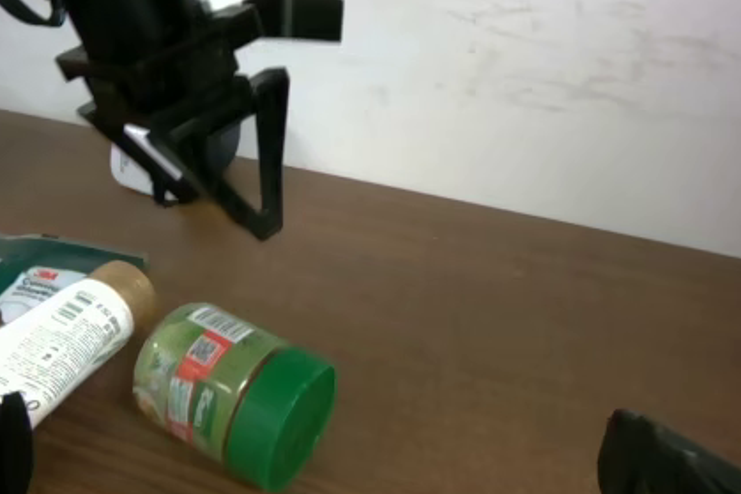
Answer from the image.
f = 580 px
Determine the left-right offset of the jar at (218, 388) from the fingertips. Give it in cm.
3.9 to the left
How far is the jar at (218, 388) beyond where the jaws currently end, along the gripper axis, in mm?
136
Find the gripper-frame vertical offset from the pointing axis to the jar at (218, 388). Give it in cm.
10.4 down
